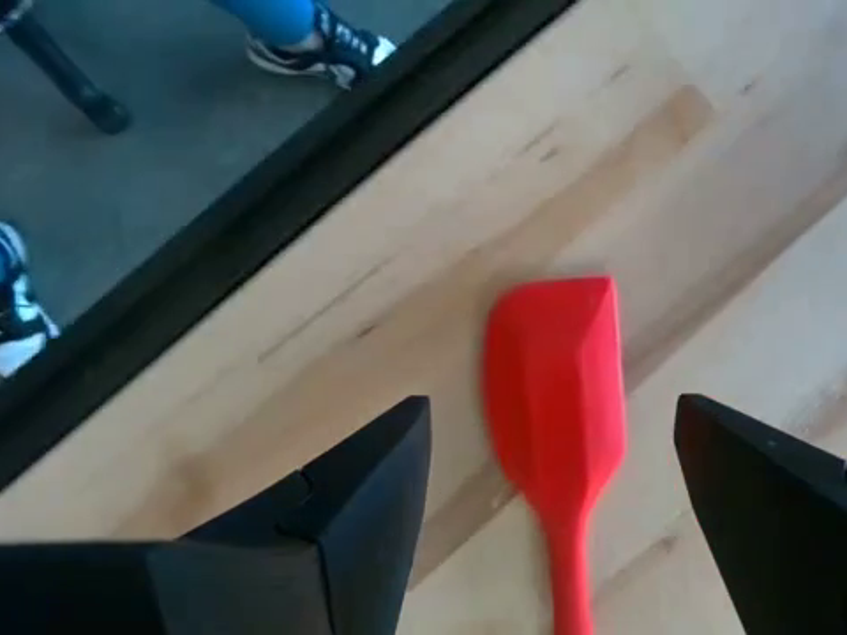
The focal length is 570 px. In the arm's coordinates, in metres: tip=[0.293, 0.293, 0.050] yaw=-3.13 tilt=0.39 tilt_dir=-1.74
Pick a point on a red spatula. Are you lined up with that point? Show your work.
Red spatula: at (551, 364)
Going straight down, the gripper lands at: (534, 388)
Gap right in the picture ≈ 0.004 m
Gap up in the picture ≈ 0.007 m
Picture right, in the arm's axes = (cos(yaw), sin(yaw)) = (cos(-3.13), sin(-3.13)) = (-1.000, -0.012)
Picture up, in the arm's axes = (-sin(yaw), cos(yaw)) = (0.012, -1.000)
Move = gap right × picture right + gap up × picture up = 0.004 × (-1.000, -0.012) + 0.007 × (0.012, -1.000) = (-0.004, -0.007) m
Goal = tip + move = (0.293, 0.293) + (-0.004, -0.007) = (0.289, 0.286) m
Length of the move = √((-0.004)² + (-0.007)²) = 0.008 m
Lined up (within 0.02 m)? 0.008 < 0.02, so yes
